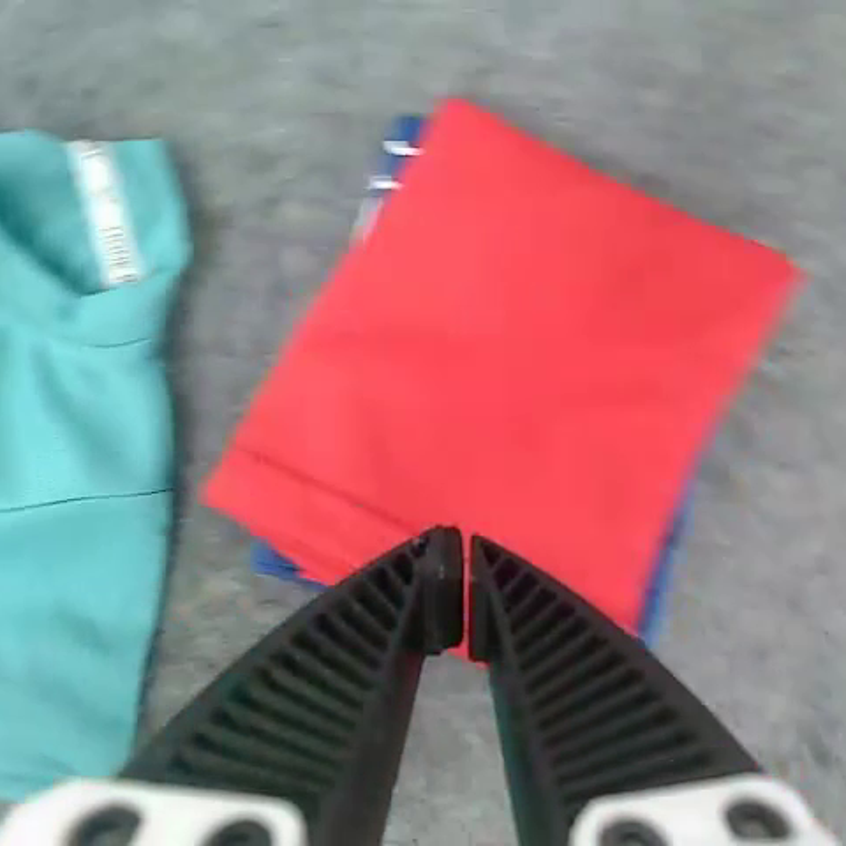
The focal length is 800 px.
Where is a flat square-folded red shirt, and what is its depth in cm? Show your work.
Position in the image: (520, 353)
Endpoints: (311, 309), (684, 490)
Size in the image = sqrt((684 - 311)**2 + (490 - 309)**2) = 415 px
Real size ~ 13.1 cm
Depth = focal length * real size / size in the image = 800 * 13.1 / 415 = 25.3 cm
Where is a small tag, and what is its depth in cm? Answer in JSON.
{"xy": [392, 168], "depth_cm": 28.1}
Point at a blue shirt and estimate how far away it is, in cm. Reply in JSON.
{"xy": [284, 566], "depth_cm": 25.5}
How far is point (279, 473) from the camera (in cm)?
24.1
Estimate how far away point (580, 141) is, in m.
0.310
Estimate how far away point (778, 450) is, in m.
0.330
